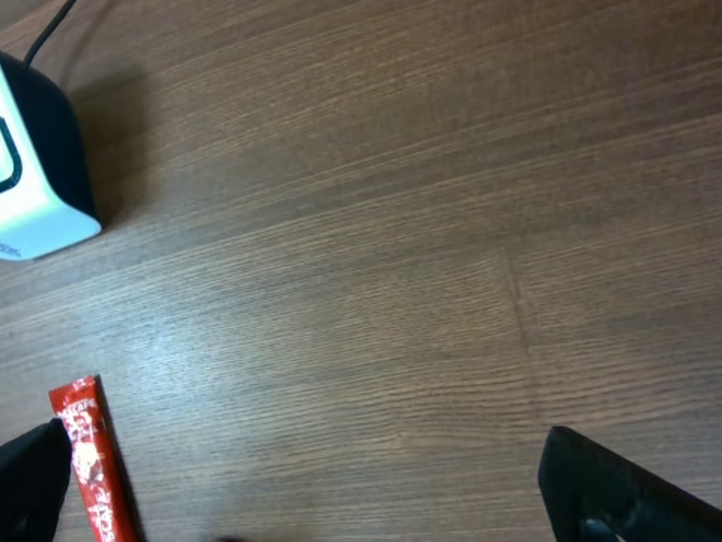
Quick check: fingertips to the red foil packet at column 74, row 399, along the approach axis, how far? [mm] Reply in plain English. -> Something like 196 mm.
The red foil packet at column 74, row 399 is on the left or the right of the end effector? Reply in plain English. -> For the red foil packet at column 74, row 399, it's left.
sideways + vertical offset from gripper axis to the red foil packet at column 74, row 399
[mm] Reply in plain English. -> Shift 161 mm left and 150 mm down.
